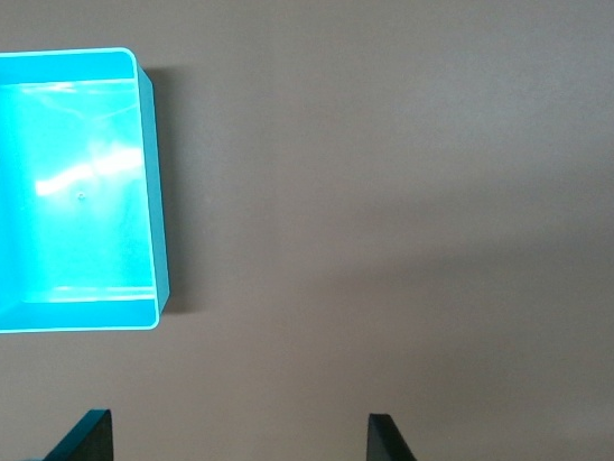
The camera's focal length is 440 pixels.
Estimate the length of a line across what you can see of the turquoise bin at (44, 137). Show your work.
Real span: about 32.5 cm
Opposite edges: (33, 52), (56, 330)
Span in pixels = sqrt((56 - 33)^2 + (330 - 52)^2) = 279 px
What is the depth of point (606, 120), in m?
0.57
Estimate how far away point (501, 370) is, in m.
0.65
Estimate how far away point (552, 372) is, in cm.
64.9
